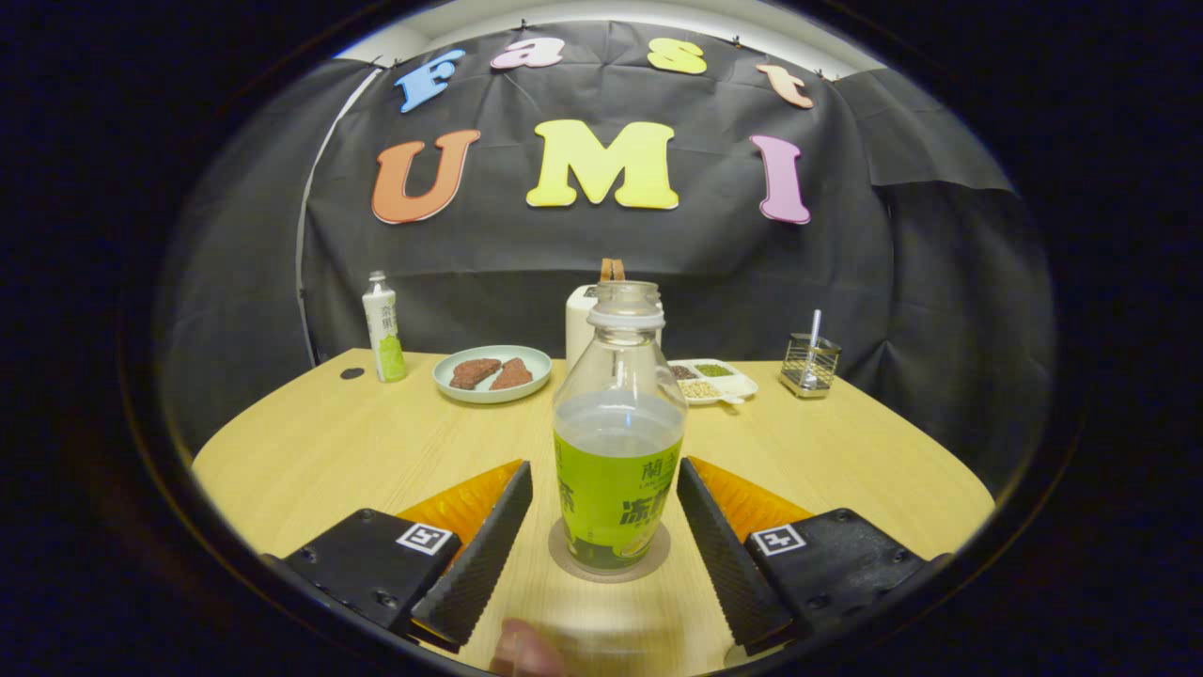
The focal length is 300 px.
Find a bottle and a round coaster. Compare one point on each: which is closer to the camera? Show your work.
Bottle: at (620, 405), depth ≈ 11.5 cm
Round coaster: at (557, 542), depth ≈ 17.6 cm
Comparison: 11.5 < 17.6
Closer: bottle
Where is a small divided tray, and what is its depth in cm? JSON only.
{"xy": [737, 386], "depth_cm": 45.2}
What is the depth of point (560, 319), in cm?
63.8
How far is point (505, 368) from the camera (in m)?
0.495
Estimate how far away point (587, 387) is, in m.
0.122
